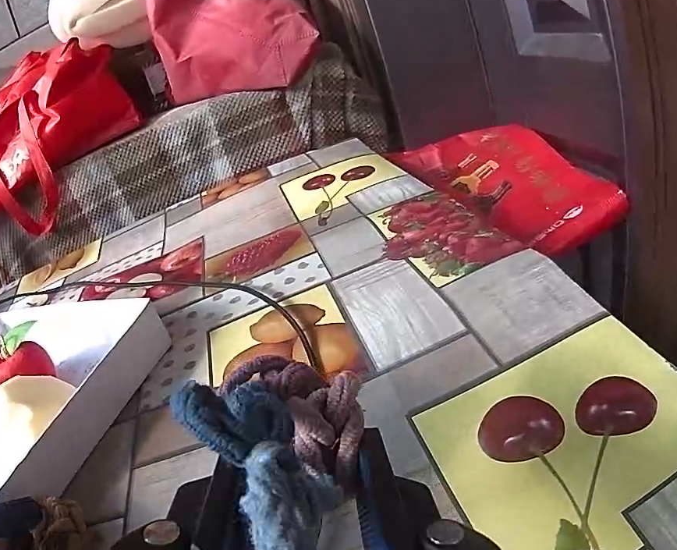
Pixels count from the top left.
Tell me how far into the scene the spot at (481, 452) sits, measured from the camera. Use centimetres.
19.3 centimetres
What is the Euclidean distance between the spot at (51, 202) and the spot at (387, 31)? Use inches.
23.5 inches
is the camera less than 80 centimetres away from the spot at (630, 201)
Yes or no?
Yes
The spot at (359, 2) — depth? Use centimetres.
68.3 centimetres
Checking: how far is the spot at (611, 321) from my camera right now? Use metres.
0.229 metres
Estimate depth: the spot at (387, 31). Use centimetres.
69.1 centimetres
